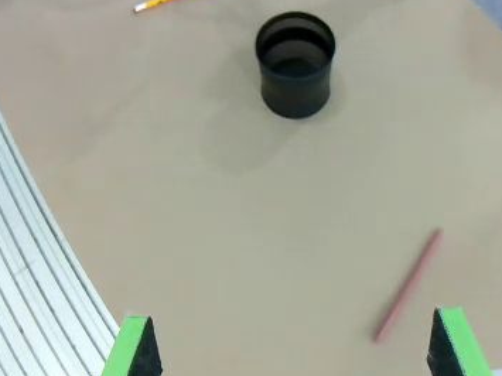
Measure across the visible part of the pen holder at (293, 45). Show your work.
Physical span ≈ 12.1 cm
Edges: (294, 12), (294, 118)
Span in pixels = 118 - 12 = 106 px
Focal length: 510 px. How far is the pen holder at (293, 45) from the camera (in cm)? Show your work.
Depth = focal length * physical span / span in pixels = 510 * 12.1 / 106 = 58.2 cm
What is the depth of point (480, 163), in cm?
57.3
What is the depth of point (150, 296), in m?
0.537
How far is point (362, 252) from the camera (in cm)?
54.7
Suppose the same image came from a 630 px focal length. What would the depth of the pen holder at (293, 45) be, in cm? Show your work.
Depth = focal length * physical span / span in pixels = 630 * 12.1 / 106 = 71.9 cm
